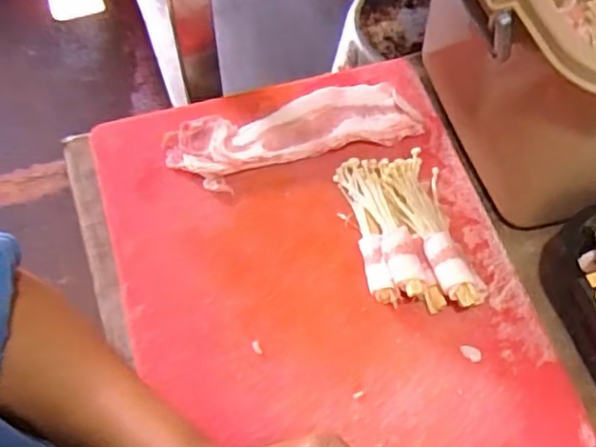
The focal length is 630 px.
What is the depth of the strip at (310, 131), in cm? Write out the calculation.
Edges: (166, 165), (409, 105)
Actual size ≈ 20.0 cm
Apparent size = √((409 - 166)² + (165 - 105)²) = 250 px
Distance = focal length · actual size / apparent size = 630 · 20.0 / 250 = 50.4 cm
